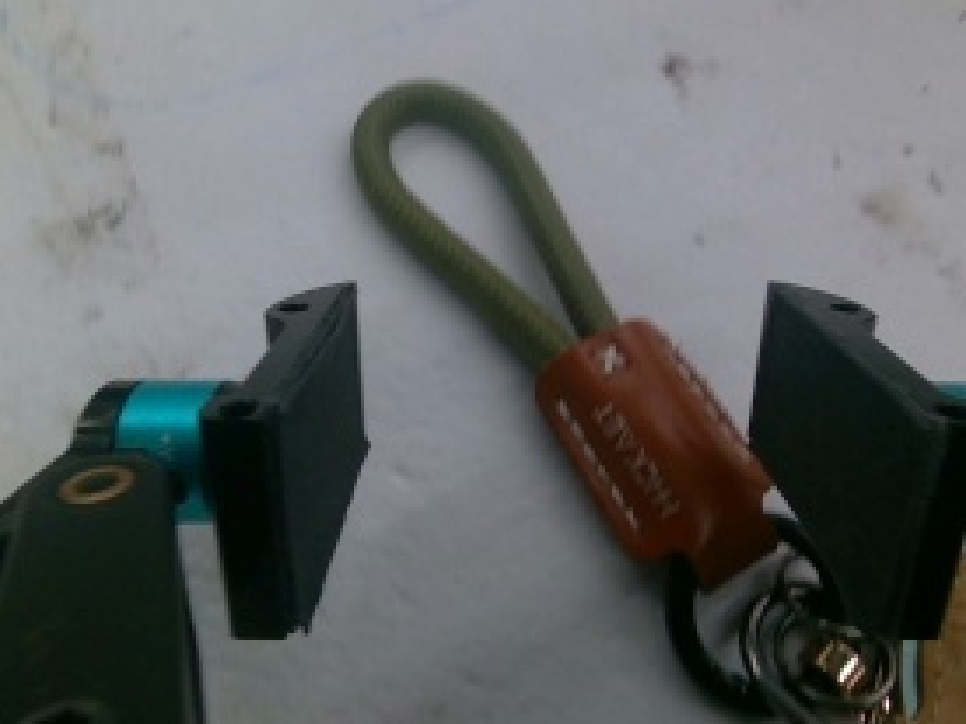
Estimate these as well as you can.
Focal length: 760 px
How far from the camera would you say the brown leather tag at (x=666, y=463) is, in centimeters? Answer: 10.8 cm from the camera.
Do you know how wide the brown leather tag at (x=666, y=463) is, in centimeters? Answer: That'd be about 2.3 cm.
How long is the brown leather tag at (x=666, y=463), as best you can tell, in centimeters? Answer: That's around 4.0 cm.
